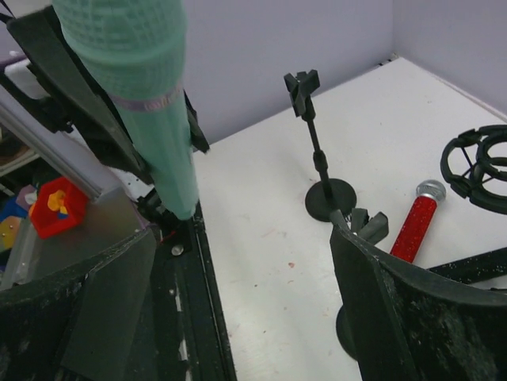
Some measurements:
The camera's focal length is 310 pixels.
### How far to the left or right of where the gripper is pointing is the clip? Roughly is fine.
5 in to the right

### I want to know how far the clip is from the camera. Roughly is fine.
~22 in

